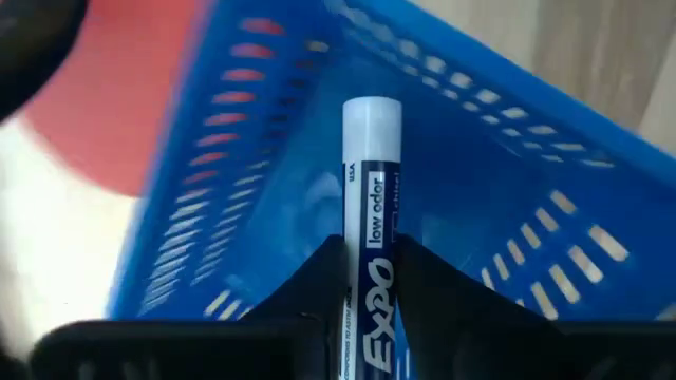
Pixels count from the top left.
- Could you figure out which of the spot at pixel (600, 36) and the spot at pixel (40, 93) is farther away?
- The spot at pixel (40, 93)
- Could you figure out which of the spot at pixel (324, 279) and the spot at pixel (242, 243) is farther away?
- The spot at pixel (242, 243)
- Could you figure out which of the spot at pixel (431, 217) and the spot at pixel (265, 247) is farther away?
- The spot at pixel (265, 247)
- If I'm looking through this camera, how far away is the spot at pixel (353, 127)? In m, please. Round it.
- 0.09 metres
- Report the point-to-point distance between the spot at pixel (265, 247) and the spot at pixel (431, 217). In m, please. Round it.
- 0.07 metres
